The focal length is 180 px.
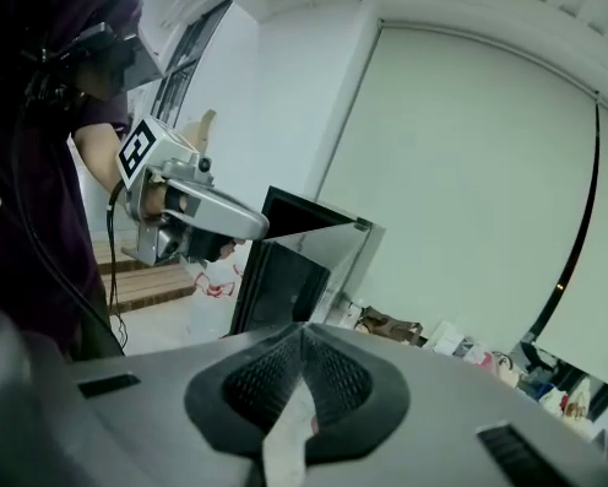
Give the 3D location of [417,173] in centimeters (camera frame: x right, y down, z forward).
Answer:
(67.5, -40.7, 95.7)

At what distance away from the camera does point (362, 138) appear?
107.9 cm

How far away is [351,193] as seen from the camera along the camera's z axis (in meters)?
1.176

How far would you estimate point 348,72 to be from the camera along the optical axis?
0.896 meters

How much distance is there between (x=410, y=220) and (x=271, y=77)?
1.529 m

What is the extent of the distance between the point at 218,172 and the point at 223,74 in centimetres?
120.7

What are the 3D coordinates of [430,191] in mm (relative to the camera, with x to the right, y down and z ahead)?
(742, -292, 938)

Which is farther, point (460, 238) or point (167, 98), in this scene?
point (167, 98)

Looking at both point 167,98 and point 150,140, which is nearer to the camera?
point 150,140

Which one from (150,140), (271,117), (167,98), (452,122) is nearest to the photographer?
(150,140)

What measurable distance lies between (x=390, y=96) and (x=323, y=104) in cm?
45.4

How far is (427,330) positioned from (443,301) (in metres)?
0.220

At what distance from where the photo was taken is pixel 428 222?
0.970m

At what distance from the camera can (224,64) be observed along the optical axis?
58.52 inches

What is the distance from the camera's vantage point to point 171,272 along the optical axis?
4.574 feet

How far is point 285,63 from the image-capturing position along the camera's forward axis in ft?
3.631

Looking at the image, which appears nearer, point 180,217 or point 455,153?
point 180,217

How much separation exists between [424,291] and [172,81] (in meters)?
5.104

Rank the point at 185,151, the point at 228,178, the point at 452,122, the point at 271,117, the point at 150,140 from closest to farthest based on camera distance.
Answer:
the point at 150,140, the point at 185,151, the point at 452,122, the point at 271,117, the point at 228,178

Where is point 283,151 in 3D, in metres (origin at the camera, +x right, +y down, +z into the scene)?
(-0.142, -0.642, 1.203)

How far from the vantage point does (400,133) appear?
961 millimetres

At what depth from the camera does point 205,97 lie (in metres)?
1.696

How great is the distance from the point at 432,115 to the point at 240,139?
145.6 centimetres
